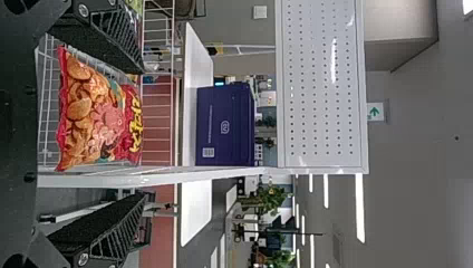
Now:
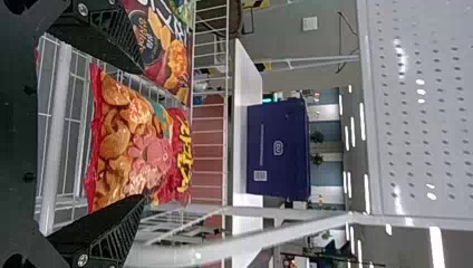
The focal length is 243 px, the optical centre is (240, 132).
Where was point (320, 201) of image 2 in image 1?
[270, 182]
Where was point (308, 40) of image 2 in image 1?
[257, 28]
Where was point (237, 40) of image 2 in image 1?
[187, 25]
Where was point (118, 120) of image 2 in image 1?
[82, 90]
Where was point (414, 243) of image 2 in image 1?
[344, 213]
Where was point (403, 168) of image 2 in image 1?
[299, 134]
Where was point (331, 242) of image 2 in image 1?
[278, 218]
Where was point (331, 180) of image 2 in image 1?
hidden
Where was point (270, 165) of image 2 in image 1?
[217, 143]
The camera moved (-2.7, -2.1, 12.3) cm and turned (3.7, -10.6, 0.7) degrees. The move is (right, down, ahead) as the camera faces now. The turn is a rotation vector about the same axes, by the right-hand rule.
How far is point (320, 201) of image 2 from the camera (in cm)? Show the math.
In image 1: (270, 182)
Lens distortion: small
Without the rotation = (270, 182) rotated by (-3.7, 10.6, -0.7) degrees = (319, 200)
Parallax in x = 319 − 320 = -1 px, too small to triangulate
Estimated depth ≈ 725.9 cm
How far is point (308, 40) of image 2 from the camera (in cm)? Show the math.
In image 1: (257, 28)
Lens distortion: small
Without the rotation = (257, 28) rotated by (-3.7, 10.6, -0.7) degrees = (301, 43)
Parallax in x = 301 − 308 = -7 px, too small to triangulate
Estimated depth ≈ 215.6 cm
